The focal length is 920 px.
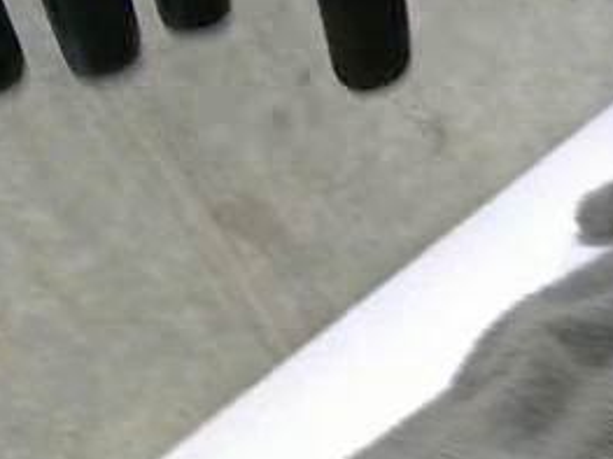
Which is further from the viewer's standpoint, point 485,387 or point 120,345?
point 120,345

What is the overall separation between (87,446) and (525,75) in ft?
1.558

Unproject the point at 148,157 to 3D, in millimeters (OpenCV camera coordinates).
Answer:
(-111, -50, 656)

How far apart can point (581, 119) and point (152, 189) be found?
39.6 centimetres

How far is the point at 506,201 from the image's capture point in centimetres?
73.6

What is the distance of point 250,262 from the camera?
0.677m

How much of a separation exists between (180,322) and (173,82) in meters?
0.173

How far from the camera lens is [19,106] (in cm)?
62.5

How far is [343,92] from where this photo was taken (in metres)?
0.724

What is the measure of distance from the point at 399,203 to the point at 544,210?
0.407 ft

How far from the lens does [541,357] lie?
299 millimetres

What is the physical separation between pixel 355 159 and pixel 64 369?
0.889ft

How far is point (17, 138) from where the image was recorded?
62.2cm

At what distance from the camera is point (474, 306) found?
21.83 inches

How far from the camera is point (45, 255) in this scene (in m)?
0.620

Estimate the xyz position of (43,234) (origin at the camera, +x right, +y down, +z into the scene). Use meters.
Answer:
(-0.176, 0.004, 0.622)

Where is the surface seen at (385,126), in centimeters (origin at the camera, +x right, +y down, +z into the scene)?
(6.4, -8.1, 73.5)

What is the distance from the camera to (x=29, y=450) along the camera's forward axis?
60.1 cm

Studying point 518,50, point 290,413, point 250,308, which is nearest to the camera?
point 290,413

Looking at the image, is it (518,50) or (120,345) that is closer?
(120,345)

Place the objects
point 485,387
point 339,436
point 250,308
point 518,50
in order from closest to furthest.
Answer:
point 485,387 → point 339,436 → point 250,308 → point 518,50

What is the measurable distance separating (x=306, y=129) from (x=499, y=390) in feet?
1.453
